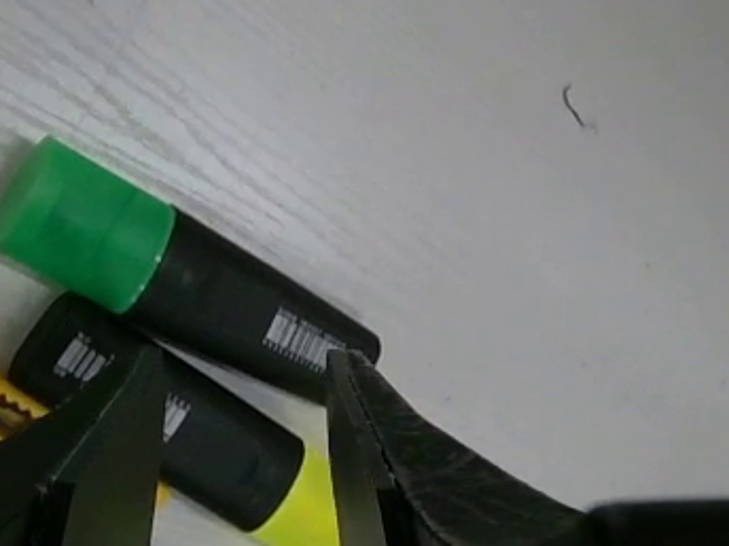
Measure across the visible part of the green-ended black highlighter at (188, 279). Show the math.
Real size: about 2.6 cm
Endpoints: (157, 334), (215, 233)
Apparent size = sqrt((215 - 157)^2 + (334 - 233)^2) = 116 px
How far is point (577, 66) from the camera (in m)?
0.26
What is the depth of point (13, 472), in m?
0.09
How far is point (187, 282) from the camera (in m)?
0.18
